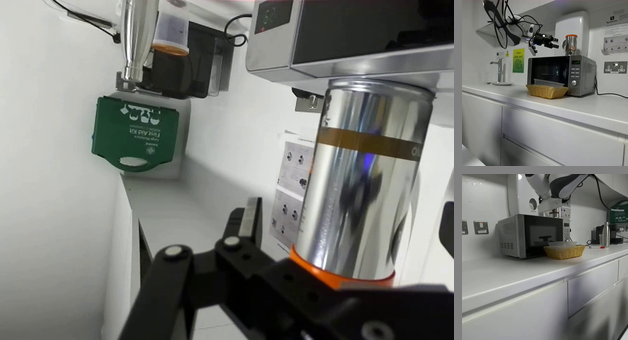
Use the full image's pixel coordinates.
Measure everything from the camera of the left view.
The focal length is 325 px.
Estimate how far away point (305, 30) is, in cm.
20.7
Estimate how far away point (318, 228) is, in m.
0.215
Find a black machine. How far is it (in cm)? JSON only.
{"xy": [176, 61], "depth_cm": 110.2}
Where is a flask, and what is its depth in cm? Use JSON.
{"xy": [137, 35], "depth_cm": 70.4}
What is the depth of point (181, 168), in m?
1.730
